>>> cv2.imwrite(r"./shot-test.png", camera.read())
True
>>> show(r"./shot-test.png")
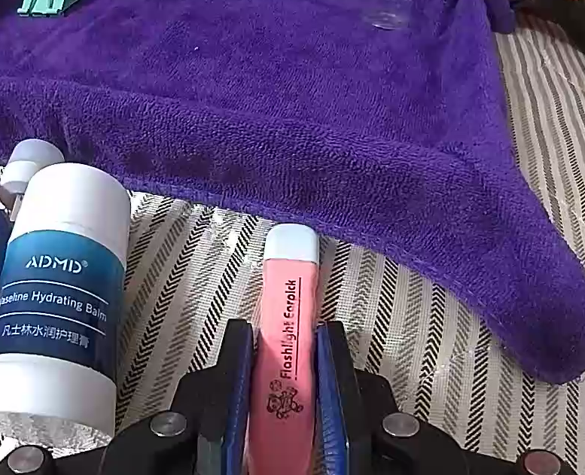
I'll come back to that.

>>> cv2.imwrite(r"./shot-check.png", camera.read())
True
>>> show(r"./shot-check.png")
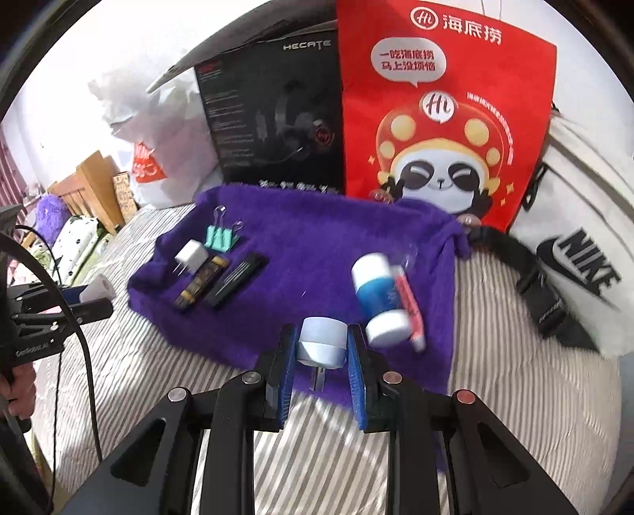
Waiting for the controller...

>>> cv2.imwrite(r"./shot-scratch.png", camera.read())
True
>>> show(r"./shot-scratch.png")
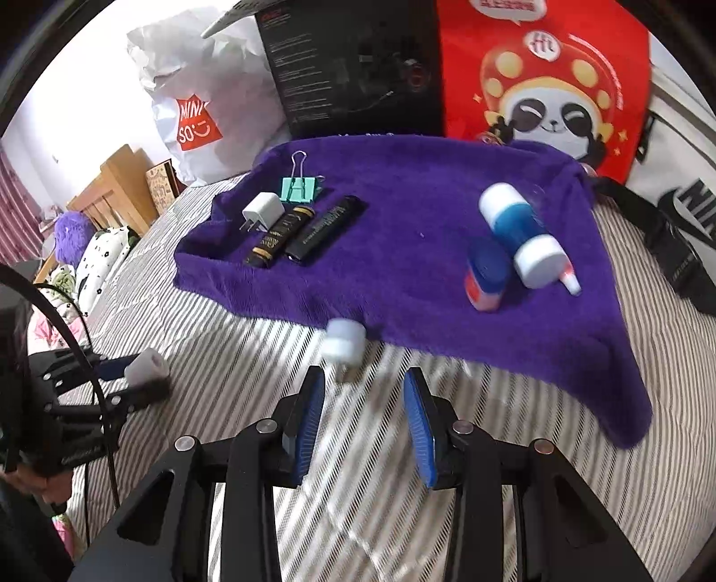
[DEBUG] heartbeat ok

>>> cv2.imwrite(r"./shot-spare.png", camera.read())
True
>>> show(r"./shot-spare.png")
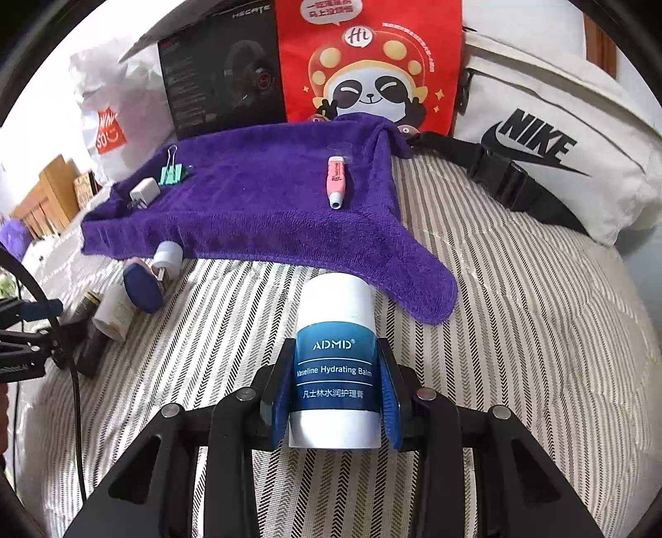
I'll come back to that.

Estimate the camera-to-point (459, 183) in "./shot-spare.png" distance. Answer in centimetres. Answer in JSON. {"estimate_cm": 23.9}
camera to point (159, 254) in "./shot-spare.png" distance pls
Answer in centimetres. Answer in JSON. {"estimate_cm": 15.0}
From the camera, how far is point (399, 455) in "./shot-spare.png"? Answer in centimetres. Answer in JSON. {"estimate_cm": 9.1}
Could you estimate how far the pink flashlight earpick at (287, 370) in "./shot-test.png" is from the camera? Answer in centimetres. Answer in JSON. {"estimate_cm": 11.0}
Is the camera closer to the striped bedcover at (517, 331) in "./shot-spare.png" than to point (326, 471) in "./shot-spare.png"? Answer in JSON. {"estimate": false}
